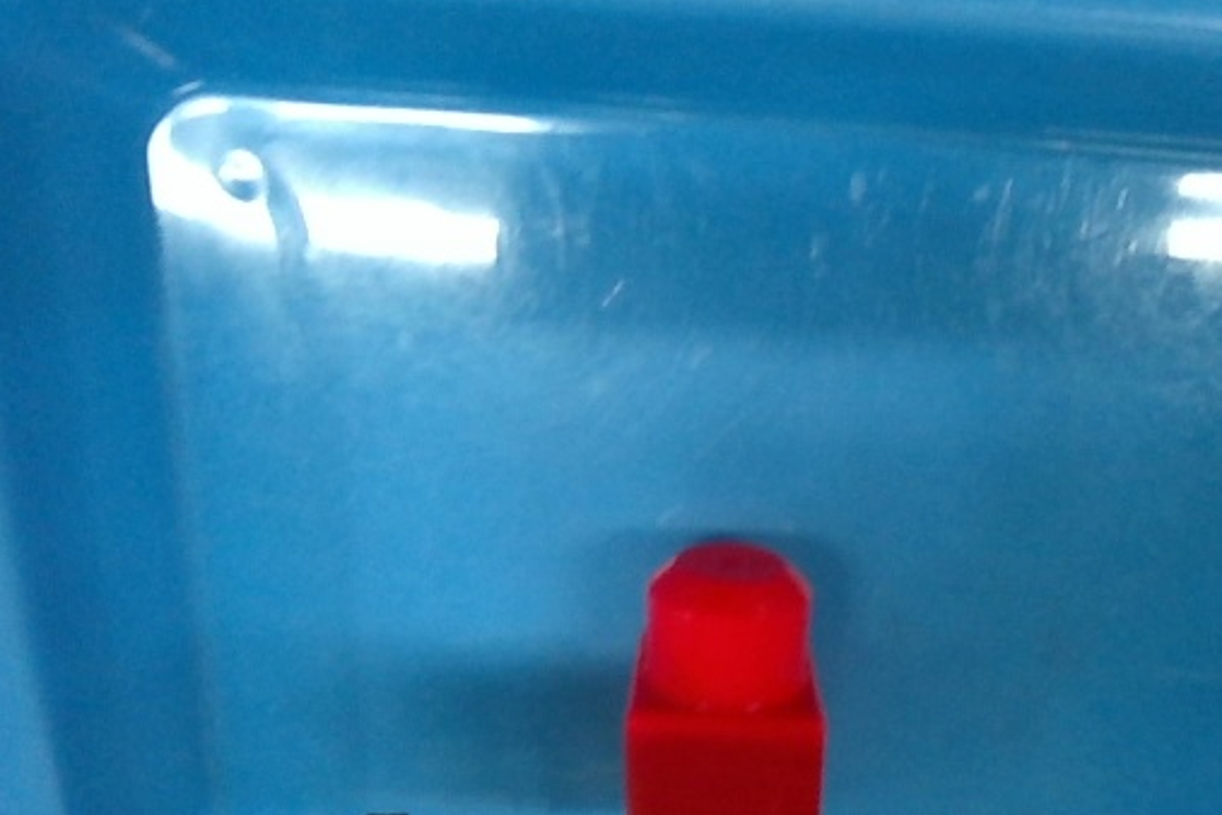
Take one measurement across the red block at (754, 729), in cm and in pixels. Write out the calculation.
Physical size: about 3.0 cm
Opposite edges: (625, 729), (825, 729)
Apparent size = 825 - 625 = 200 px
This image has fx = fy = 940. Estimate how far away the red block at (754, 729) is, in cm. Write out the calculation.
Depth = focal length * physical size / apparent size = 940 * 3.0 / 200 = 14.1 cm
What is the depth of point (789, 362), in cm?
15.5
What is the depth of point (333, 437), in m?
0.158
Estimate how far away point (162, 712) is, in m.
0.165
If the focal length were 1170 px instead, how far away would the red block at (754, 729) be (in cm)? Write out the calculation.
Depth = focal length * physical size / apparent size = 1170 * 3.0 / 200 = 17.6 cm
